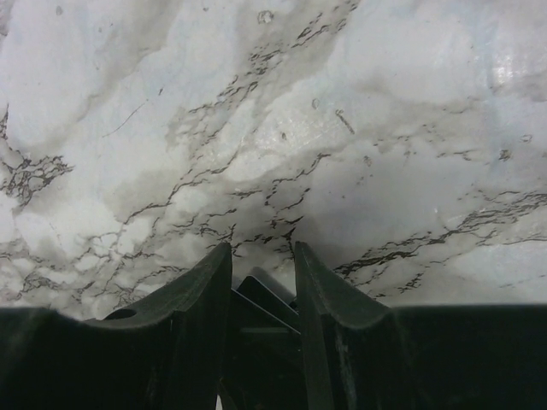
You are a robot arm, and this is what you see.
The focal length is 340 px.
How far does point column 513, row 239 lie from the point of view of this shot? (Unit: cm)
Looks like 12.0 cm.
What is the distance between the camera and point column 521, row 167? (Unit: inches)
About 4.5 in.
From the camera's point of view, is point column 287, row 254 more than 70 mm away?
Yes
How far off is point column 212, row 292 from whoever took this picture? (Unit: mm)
97 mm from the camera.
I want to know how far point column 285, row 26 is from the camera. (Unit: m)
Somewhere near 0.131 m.
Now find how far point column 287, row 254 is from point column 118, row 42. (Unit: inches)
Around 5.1 in, point to point.
